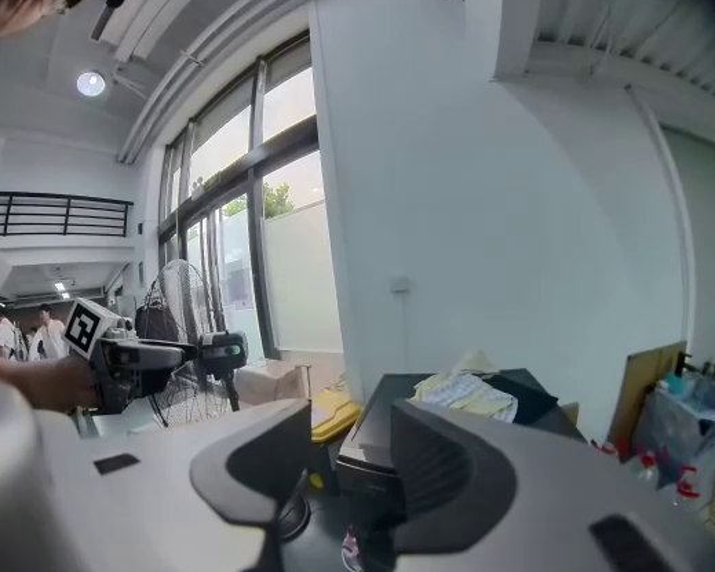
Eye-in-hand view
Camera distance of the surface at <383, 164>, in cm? 109.8 centimeters.
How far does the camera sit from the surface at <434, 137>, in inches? 38.8 inches.
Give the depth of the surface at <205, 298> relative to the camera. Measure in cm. 218.1 centimeters.
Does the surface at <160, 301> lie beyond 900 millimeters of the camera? Yes.
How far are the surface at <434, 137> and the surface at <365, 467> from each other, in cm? 143.6 centimeters.
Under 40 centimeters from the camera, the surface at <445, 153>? No.
